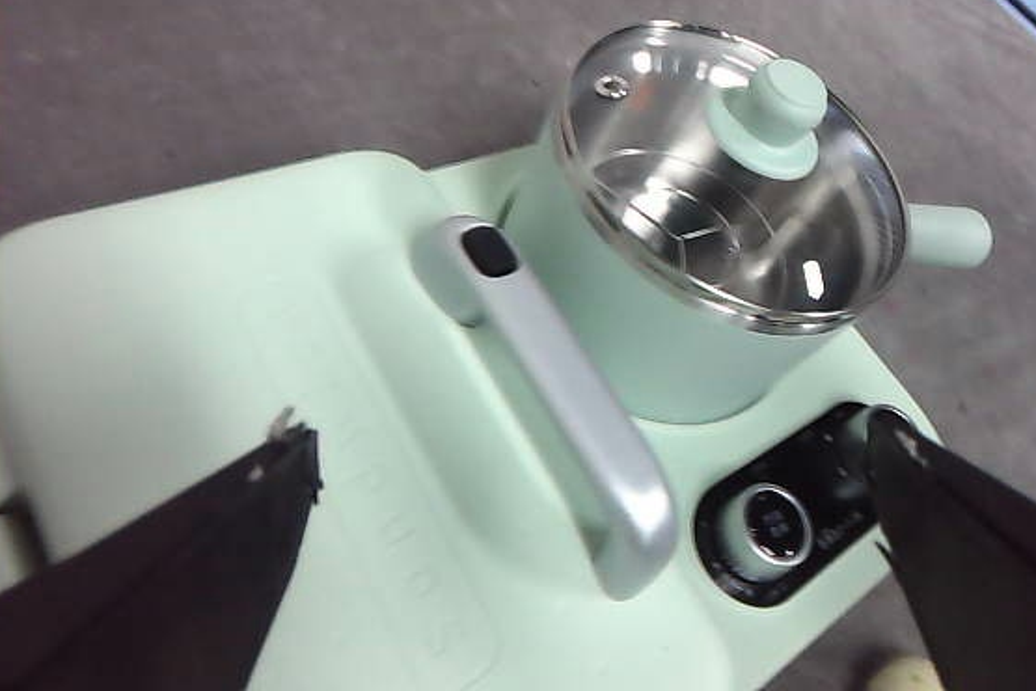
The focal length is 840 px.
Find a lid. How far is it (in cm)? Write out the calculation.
Pixel: (805, 177)
Opposite edges: (568, 98), (901, 257)
Span in the image = sqrt((901 - 568)^2 + (257 - 98)^2) = 369 px
Physical span: about 14.8 cm
Distance = focal length * physical span / span in the image = 840 * 14.8 / 369 = 33.7 cm
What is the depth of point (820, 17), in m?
0.749
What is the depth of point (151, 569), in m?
0.084
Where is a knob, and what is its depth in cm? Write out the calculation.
Pixel: (763, 518)
Opposite edges: (725, 555), (802, 507)
Span in the image = sqrt((802 - 725)^2 + (555 - 507)^2) = 91 px
Physical span: about 3.7 cm
Distance = focal length * physical span / span in the image = 840 * 3.7 / 91 = 34.2 cm
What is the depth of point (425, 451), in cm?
28.1
